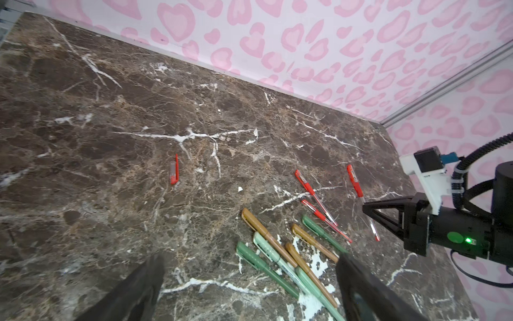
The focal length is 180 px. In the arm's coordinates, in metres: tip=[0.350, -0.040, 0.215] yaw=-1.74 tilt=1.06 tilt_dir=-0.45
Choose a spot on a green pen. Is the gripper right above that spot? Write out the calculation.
Green pen: at (248, 255)
Spot straight below the gripper: (185, 268)
Gap right in the picture ≈ 0.093 m
Gap up in the picture ≈ 0.017 m
Picture right, in the arm's axes = (cos(yaw), sin(yaw)) = (cos(-1.74), sin(-1.74)) = (-0.168, -0.986)
Picture up, in the arm's axes = (-sin(yaw), cos(yaw)) = (0.986, -0.168)
Move = gap right × picture right + gap up × picture up = 0.093 × (-0.168, -0.986) + 0.017 × (0.986, -0.168) = (0.001, -0.095) m
Target = tip + move = (0.350, -0.040) + (0.001, -0.095) = (0.351, -0.135) m
Distance to move = √(0.001² + (-0.095)²) = 0.095 m
Lined up (within 0.02 m)? 0.095 ≥ 0.02, so no
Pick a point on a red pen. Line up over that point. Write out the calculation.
Red pen: at (305, 202)
Spot straight below the gripper: (185, 268)
Gap right in the picture ≈ 0.234 m
Gap up in the picture ≈ 0.120 m
Picture right, in the arm's axes = (cos(yaw), sin(yaw)) = (cos(-1.74), sin(-1.74)) = (-0.168, -0.986)
Picture up, in the arm's axes = (-sin(yaw), cos(yaw)) = (0.986, -0.168)
Move = gap right × picture right + gap up × picture up = 0.234 × (-0.168, -0.986) + 0.120 × (0.986, -0.168) = (0.079, -0.251) m
Target = tip + move = (0.350, -0.040) + (0.079, -0.251) = (0.429, -0.291) m
Distance to move = √(0.079² + (-0.251)²) = 0.263 m
Lined up before the move (within 0.02 m)? 0.263 ≥ 0.02, so no
